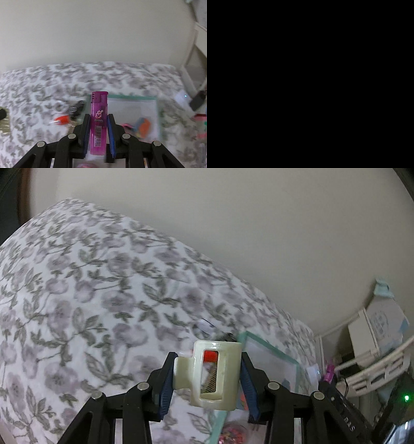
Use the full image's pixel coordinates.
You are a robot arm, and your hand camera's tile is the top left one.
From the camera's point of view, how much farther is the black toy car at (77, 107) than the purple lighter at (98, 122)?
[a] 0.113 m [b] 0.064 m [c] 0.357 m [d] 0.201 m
d
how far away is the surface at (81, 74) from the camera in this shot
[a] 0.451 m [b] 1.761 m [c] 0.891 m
a
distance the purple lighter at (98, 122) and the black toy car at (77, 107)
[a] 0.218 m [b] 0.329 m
a
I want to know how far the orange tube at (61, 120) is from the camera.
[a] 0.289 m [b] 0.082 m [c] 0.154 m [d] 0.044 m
a
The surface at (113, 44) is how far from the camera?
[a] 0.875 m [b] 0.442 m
b
